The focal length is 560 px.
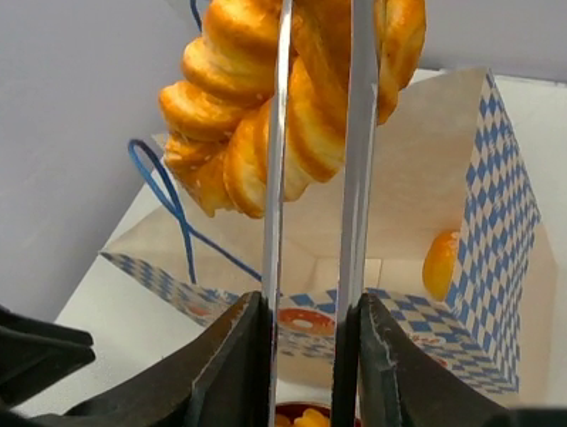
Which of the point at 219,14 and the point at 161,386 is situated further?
the point at 219,14

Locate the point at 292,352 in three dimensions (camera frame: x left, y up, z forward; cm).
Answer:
(-0.8, -12.2, 48.7)

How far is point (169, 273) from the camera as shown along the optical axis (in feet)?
1.26

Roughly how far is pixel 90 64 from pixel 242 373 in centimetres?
87.5

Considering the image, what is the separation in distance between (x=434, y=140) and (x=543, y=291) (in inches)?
7.61

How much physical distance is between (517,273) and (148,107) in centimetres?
74.7

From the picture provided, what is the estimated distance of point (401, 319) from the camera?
0.31m

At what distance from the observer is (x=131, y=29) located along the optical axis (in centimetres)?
92.4

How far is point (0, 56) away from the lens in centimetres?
80.3

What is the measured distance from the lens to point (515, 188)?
372 mm

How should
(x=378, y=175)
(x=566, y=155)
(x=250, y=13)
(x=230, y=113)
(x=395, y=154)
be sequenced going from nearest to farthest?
(x=250, y=13) → (x=230, y=113) → (x=395, y=154) → (x=378, y=175) → (x=566, y=155)

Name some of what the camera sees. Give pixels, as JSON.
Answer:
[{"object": "blue handles", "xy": [164, 187]}]

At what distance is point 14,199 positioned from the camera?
85.4 centimetres

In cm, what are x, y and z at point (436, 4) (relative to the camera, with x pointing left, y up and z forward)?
(-17.6, 23.7, 63.3)

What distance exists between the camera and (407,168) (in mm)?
436

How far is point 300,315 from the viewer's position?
0.33 metres

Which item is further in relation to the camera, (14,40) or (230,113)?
(14,40)

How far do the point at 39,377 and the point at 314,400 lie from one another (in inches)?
10.54
